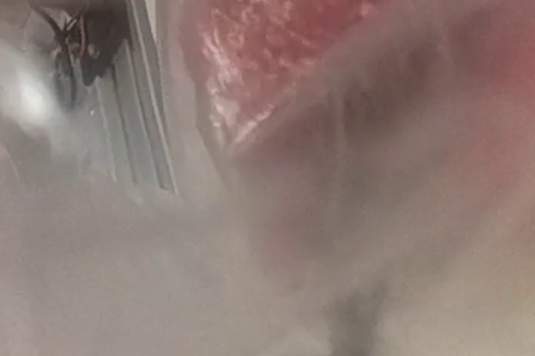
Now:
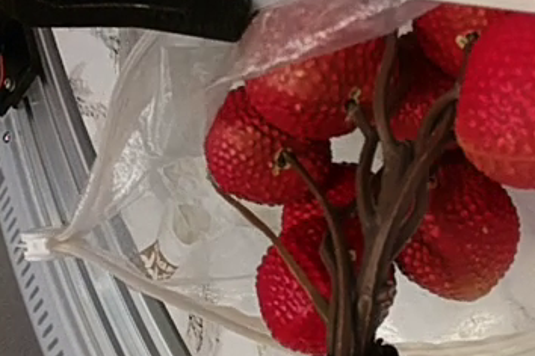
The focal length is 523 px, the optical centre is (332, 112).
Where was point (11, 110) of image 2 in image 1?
[97, 80]
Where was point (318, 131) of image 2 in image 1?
moved
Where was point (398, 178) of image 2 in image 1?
moved
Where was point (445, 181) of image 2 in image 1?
moved
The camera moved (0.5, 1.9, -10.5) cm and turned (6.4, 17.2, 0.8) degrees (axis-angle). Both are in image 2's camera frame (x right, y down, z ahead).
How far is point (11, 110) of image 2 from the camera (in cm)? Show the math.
Same point in image 1: (97, 80)
Lens distortion: too large to triangulate
Depth by eye ≈ 40.1 cm
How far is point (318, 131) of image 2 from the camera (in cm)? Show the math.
Same point in image 1: it moved, so can't triangulate
Depth by eye ≈ 12.4 cm
